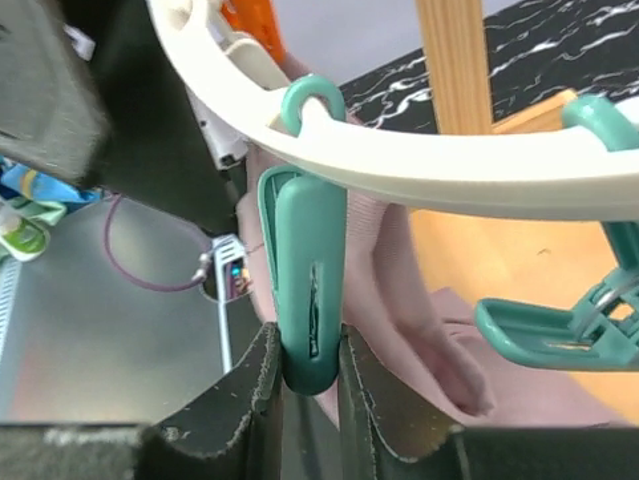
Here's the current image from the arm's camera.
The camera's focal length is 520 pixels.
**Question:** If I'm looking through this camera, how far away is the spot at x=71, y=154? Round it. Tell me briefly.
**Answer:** 11 cm, roughly.

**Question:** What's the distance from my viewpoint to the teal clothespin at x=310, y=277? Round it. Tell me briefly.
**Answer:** About 11 cm from the camera.

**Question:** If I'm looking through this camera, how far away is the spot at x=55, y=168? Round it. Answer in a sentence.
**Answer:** I'd estimate 11 cm.

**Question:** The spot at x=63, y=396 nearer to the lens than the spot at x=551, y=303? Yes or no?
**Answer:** no

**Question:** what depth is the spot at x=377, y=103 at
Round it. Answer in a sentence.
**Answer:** It's roughly 71 cm from the lens.

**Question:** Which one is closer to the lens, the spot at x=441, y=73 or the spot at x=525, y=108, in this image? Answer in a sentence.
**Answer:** The spot at x=441, y=73 is in front.

